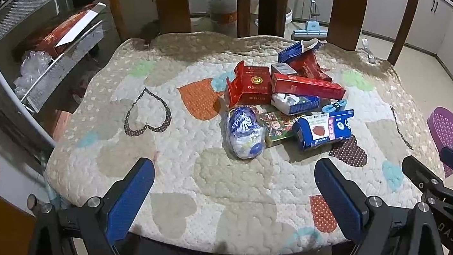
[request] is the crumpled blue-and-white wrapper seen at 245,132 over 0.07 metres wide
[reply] no
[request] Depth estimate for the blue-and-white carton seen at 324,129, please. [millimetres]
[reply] 280
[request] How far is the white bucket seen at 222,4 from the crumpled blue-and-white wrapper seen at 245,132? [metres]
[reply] 1.302
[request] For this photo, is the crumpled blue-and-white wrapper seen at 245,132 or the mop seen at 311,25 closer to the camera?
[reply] crumpled blue-and-white wrapper
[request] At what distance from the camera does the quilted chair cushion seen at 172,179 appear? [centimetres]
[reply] 26.8
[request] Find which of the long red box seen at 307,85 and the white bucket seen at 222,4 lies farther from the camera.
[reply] white bucket
